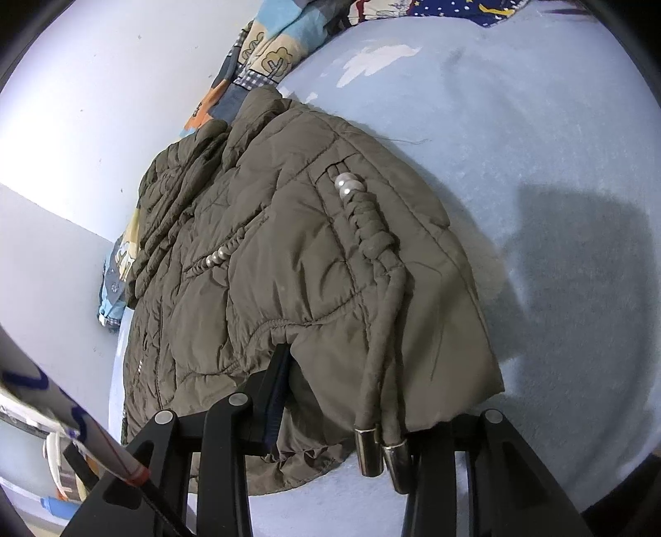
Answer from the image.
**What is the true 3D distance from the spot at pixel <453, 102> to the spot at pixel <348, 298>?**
Roughly 15.5cm

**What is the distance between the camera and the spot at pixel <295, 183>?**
Roughly 14.3cm

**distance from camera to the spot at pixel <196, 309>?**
Roughly 17.2cm

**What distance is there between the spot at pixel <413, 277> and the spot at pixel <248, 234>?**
Roughly 12.0cm

